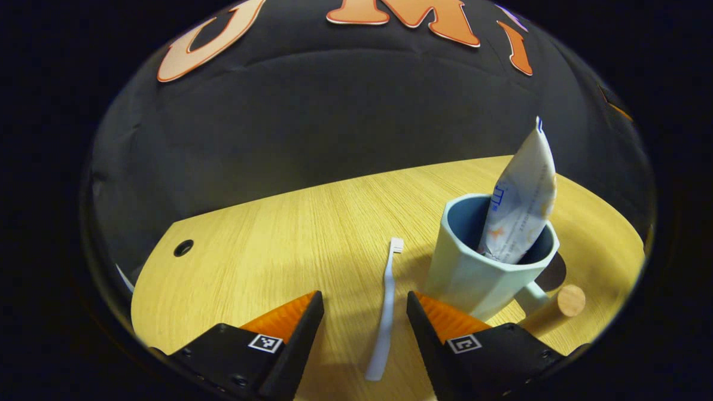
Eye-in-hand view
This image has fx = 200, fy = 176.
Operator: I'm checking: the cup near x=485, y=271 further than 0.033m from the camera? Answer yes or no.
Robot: Yes
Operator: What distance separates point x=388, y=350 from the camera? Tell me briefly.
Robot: Looks like 0.116m.
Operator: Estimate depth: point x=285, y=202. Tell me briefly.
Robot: The camera is 0.389m from point x=285, y=202.
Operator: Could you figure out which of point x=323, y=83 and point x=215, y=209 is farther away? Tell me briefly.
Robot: Point x=215, y=209, by depth.
